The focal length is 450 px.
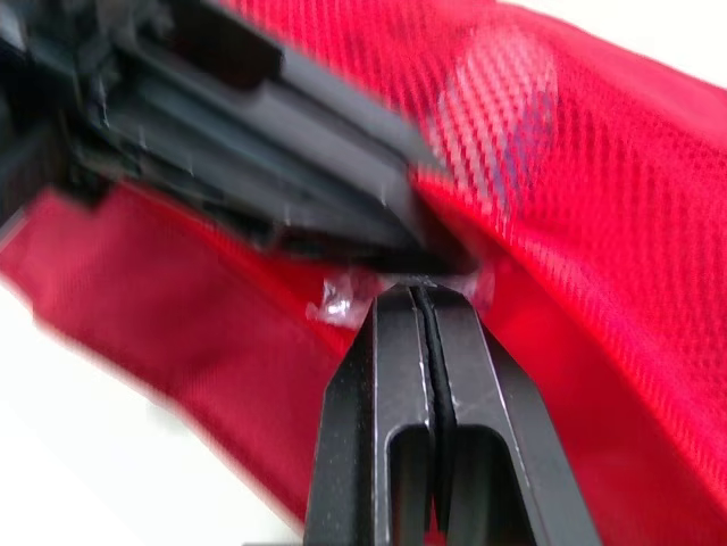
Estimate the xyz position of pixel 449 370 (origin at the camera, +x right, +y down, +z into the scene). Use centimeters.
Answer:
(1.2, 1.3, 6.3)

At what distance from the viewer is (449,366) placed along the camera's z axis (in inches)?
2.50

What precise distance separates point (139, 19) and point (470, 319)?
7.7 centimetres

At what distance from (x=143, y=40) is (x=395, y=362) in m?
0.071

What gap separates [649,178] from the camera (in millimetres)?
105

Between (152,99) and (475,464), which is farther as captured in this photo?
(152,99)

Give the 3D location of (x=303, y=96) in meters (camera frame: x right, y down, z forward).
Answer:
(-0.012, -0.033, 0.081)

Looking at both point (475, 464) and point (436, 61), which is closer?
point (475, 464)

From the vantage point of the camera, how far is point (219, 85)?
0.263 ft

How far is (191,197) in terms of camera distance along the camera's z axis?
0.270 feet

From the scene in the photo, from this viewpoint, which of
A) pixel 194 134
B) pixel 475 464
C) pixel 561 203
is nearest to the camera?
pixel 475 464

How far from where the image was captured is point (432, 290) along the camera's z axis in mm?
77

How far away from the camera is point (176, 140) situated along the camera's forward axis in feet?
0.255

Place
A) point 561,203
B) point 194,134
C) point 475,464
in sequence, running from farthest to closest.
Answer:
point 561,203 > point 194,134 > point 475,464

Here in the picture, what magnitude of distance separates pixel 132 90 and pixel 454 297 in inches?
2.72

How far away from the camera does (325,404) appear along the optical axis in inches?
2.43

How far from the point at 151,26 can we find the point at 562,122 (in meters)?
0.097

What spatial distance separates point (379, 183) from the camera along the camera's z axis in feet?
0.257

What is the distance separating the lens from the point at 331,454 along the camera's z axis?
5.5 centimetres

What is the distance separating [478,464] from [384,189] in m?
0.047

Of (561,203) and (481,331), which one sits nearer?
(481,331)

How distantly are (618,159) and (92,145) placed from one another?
0.383ft

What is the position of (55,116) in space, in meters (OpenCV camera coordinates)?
(-0.056, -0.029, 0.079)
